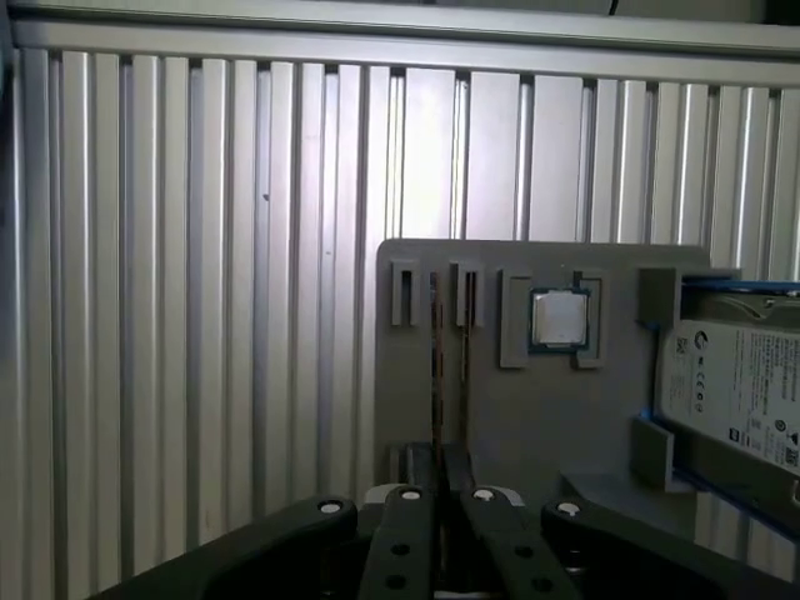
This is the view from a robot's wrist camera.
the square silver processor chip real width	3.3cm.
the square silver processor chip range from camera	28.6cm.
